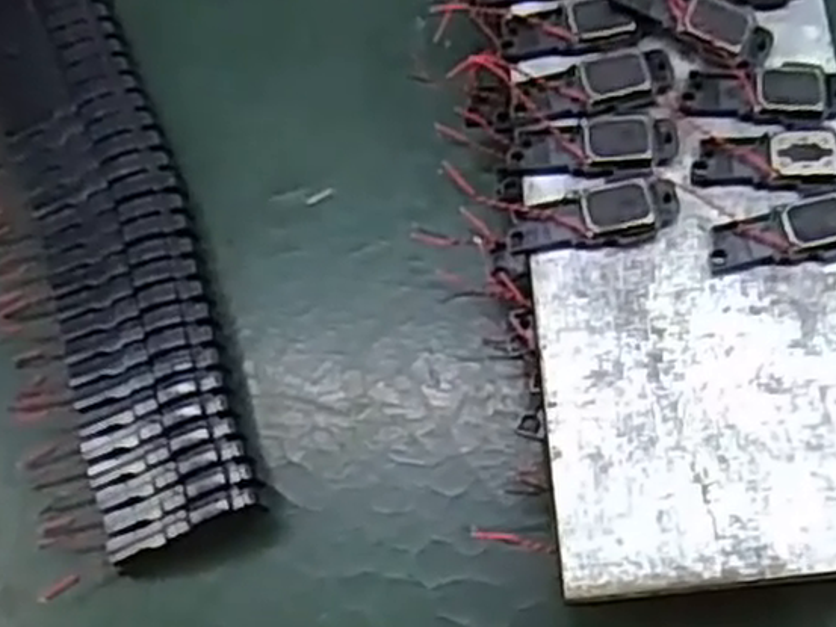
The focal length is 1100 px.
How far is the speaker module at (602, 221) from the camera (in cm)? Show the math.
Edges: (505, 242), (678, 199)
Real span ≈ 4.1 cm
Span in the image = √((678 − 505)² + (242 − 199)²) = 178 px
Depth = focal length × real span ÷ span in the image = 1100 × 4.1 ÷ 178 = 25.3 cm
